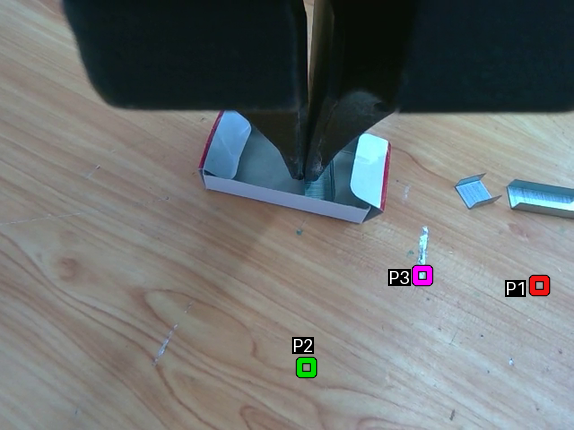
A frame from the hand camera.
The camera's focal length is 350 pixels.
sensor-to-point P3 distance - 5.4 inches
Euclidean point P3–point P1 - 1.9 inches
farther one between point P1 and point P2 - point P1
